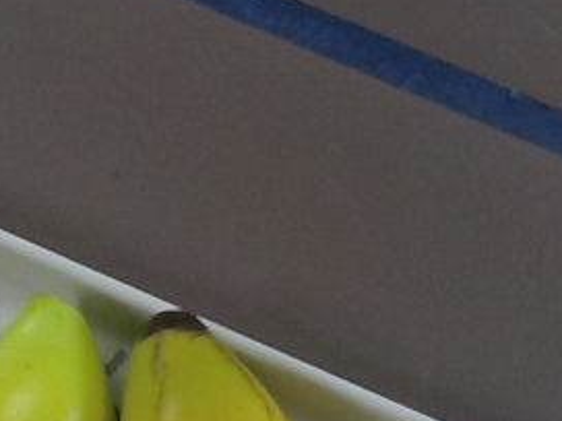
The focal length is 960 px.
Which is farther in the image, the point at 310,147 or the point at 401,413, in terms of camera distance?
the point at 310,147

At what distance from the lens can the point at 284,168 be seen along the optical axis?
21.1 cm

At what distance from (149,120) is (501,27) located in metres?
0.080

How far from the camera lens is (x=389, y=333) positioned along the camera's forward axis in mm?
204

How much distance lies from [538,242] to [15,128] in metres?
0.115

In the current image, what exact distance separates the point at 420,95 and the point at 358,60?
1.6cm

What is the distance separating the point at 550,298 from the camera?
0.209 meters

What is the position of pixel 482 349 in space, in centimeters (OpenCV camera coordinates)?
(4.2, 2.9, 20.5)

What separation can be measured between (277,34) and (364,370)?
0.076 metres

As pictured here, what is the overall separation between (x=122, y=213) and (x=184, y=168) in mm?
17

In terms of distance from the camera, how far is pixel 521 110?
219mm

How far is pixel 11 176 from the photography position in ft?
0.669

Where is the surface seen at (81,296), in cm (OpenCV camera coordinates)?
(-4.1, 1.7, 19.3)

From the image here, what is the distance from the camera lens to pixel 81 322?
178 mm

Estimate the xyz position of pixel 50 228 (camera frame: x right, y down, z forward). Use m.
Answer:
(-0.049, 0.004, 0.202)

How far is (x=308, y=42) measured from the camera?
218 millimetres

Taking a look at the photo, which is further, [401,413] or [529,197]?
[529,197]

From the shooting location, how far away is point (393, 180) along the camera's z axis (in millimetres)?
212

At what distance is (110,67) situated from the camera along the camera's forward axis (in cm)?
21.2

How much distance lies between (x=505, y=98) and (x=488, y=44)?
0.013 m
